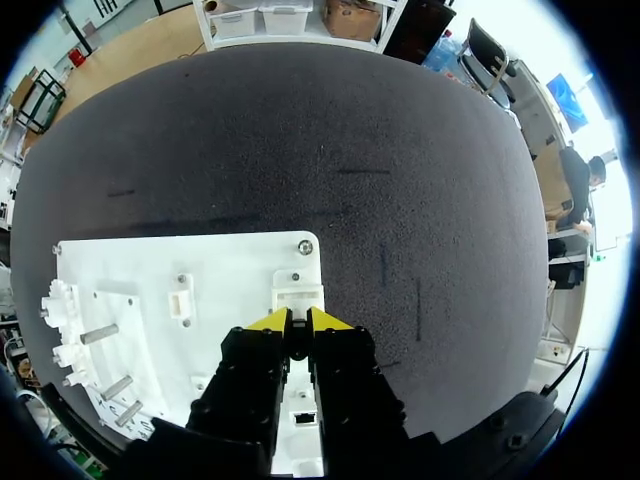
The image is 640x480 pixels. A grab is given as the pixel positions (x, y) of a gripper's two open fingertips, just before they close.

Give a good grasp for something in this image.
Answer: [[164, 301], [205, 303]]

